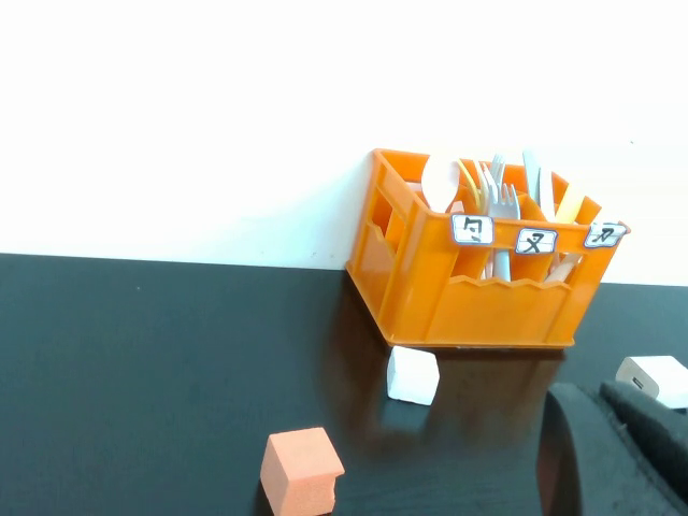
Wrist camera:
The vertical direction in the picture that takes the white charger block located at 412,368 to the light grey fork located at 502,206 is up.
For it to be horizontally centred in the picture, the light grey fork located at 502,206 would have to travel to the left.
